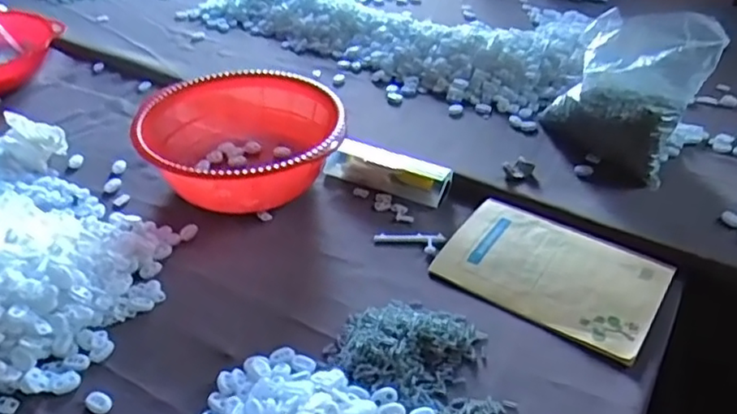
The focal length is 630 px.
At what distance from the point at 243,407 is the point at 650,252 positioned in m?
0.451

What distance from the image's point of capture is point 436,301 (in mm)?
620

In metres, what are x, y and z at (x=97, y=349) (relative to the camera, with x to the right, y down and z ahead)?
(-0.241, 0.127, 0.565)

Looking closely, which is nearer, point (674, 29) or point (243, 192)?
point (243, 192)

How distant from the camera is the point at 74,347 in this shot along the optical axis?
0.564 meters

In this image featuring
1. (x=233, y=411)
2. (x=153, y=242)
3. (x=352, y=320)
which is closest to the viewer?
(x=233, y=411)

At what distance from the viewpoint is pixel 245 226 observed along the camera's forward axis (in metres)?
0.722

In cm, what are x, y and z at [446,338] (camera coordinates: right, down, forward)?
(7.0, 11.9, 57.4)

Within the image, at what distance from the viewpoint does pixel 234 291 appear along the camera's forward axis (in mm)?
638

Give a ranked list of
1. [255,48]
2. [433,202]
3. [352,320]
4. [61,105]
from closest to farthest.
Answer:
1. [352,320]
2. [433,202]
3. [61,105]
4. [255,48]

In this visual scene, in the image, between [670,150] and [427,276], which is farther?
[670,150]

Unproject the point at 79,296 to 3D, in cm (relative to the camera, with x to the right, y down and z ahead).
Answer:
(-27.0, 8.4, 59.2)

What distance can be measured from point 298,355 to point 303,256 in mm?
144

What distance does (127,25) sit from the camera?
3.938 feet

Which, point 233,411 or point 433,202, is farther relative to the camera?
point 433,202

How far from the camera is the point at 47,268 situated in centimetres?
59.3

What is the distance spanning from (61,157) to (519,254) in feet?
1.943

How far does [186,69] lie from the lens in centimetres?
102.6

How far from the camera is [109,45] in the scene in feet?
3.544

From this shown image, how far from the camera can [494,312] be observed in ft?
2.011

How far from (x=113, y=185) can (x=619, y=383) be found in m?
0.606

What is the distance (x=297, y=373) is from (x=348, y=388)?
4.9cm

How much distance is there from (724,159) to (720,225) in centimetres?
15.8
